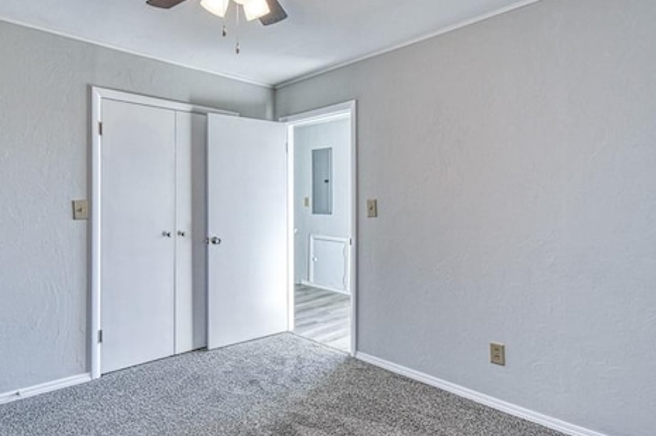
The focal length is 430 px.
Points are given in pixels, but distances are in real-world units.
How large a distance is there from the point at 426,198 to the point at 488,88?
754 millimetres

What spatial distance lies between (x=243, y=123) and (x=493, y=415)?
2.69 m

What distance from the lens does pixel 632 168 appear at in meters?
2.13

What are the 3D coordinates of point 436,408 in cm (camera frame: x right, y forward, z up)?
(61, 256, -108)

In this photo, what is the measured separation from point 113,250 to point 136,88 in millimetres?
1179

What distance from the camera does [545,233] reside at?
2.40 meters

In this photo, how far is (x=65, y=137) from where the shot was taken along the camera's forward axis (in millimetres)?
2575

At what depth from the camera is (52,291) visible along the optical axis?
8.36 feet

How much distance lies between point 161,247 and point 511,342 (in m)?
2.40

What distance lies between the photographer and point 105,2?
216 centimetres

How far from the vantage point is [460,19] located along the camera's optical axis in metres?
2.58

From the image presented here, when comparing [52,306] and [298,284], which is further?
[298,284]

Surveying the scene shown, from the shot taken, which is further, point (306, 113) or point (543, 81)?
point (306, 113)

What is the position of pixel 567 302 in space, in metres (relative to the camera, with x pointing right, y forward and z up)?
(1.22, 2.35, -0.43)

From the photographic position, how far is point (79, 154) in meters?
2.64

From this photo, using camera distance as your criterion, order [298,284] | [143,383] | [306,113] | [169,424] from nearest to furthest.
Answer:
1. [169,424]
2. [143,383]
3. [306,113]
4. [298,284]

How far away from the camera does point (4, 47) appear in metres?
2.30

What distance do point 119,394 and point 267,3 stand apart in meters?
2.39

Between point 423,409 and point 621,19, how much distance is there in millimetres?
2233

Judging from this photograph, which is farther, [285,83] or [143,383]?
[285,83]

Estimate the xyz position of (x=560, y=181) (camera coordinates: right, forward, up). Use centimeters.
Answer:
(119, 234, 19)

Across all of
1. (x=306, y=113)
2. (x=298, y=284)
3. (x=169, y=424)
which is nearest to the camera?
(x=169, y=424)

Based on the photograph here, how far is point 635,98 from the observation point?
6.92 ft
